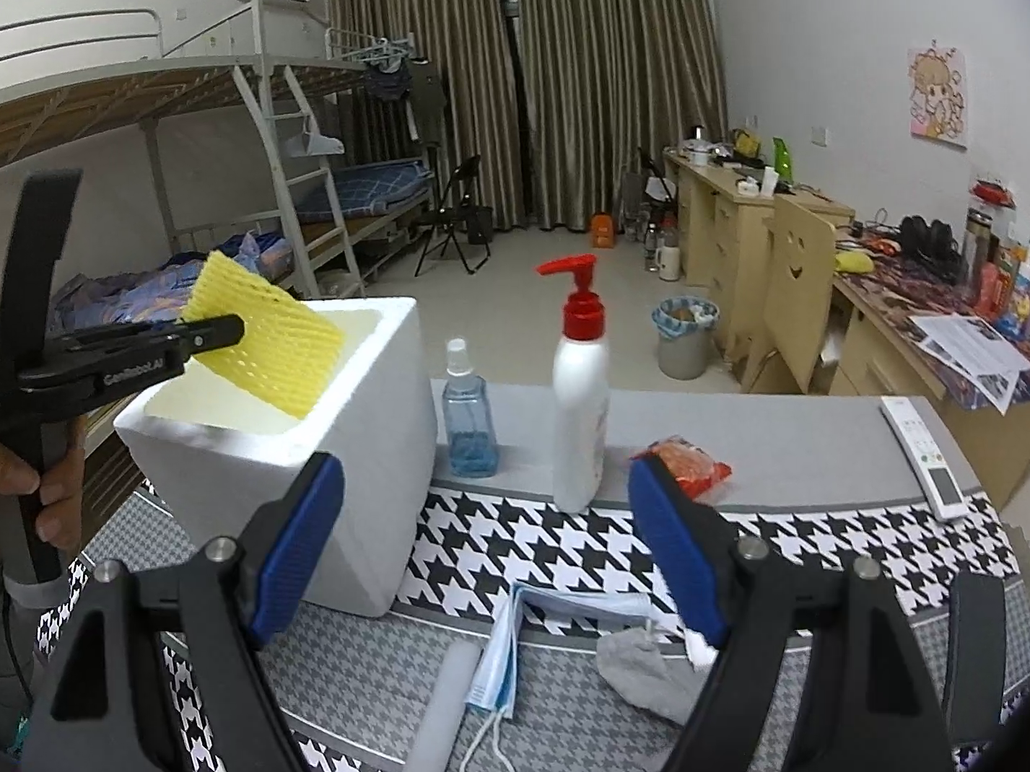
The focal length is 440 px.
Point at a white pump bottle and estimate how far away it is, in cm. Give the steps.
Position in the image: (579, 413)
Edges: (552, 385), (608, 381)
Size in the image = sqrt((608 - 552)^2 + (385 - 381)^2) = 56 px
Real size ≈ 3.7 cm
Depth = focal length * real size / size in the image = 440 * 3.7 / 56 = 29.1 cm
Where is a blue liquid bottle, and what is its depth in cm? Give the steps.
Position in the image: (467, 420)
Edges: (442, 411), (490, 406)
Size in the image = sqrt((490 - 442)^2 + (411 - 406)^2) = 48 px
Real size ≈ 3.9 cm
Depth = focal length * real size / size in the image = 440 * 3.9 / 48 = 35.8 cm
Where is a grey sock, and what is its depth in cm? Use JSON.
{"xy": [644, 665], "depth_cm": 18.8}
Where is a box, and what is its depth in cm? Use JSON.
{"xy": [355, 427], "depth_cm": 22.8}
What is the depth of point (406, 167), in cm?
344.2
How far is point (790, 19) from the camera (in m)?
1.41
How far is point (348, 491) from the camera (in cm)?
21.6
